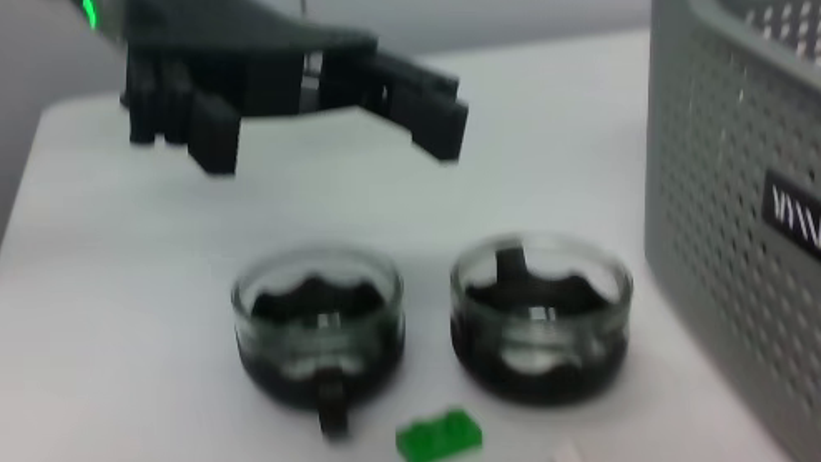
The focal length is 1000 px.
How long is the green block at 434,441 in reality in centimetres? -> roughly 3.2 centimetres
Is the green block at 434,441's width under 3.5 centimetres? -> yes
I want to know how far the green block at 434,441 is from the camera. Answer in centimetres. -> roughly 40.1 centimetres
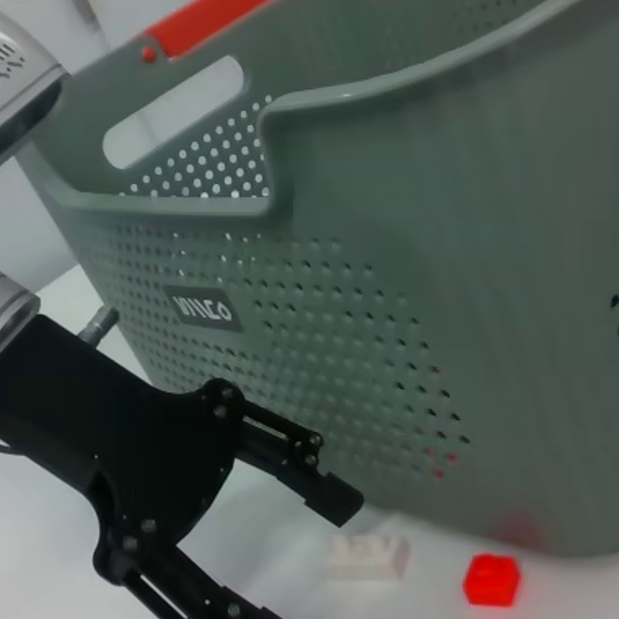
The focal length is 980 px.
How long is the small white block at 362,557 in reality in centimetres? -> roughly 3.4 centimetres
I want to know how far the small white block at 362,557 is from the camera. Answer in centimetres. -> roughly 40.9 centimetres
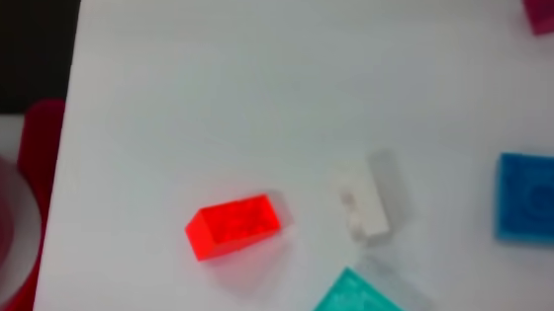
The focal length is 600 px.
How long is the red block at 228,227 in reality in centimetres? -> roughly 3.5 centimetres
I want to know how far the red block at 228,227 is from the camera. Answer in centimetres. -> roughly 23.1 centimetres
